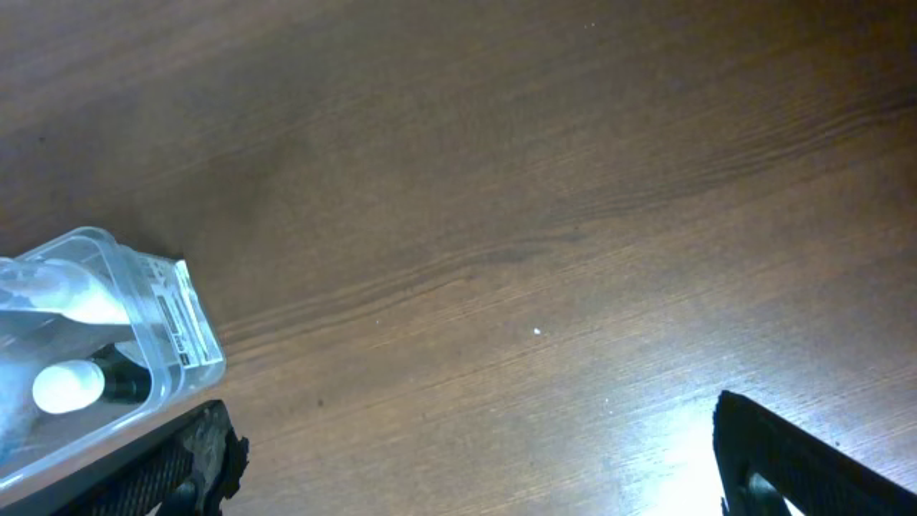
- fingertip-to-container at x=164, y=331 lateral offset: 0.207 meters left.
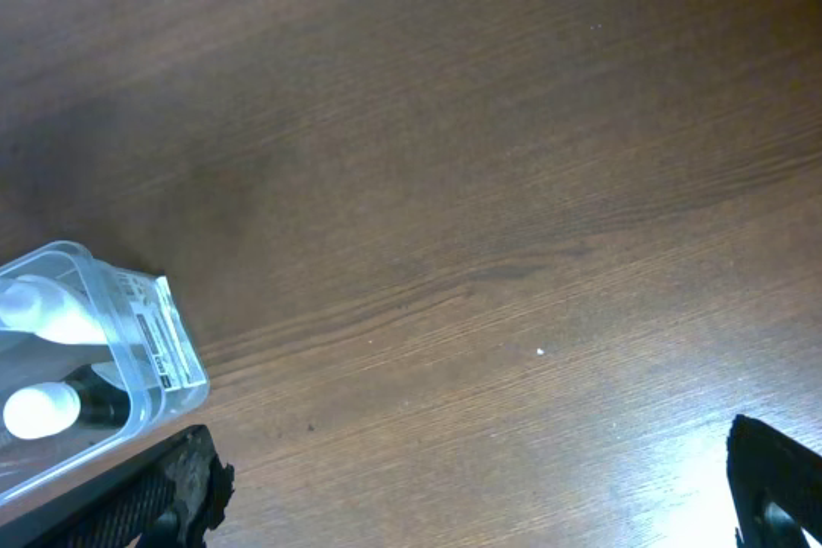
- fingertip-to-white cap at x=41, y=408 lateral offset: 0.237 meters left.
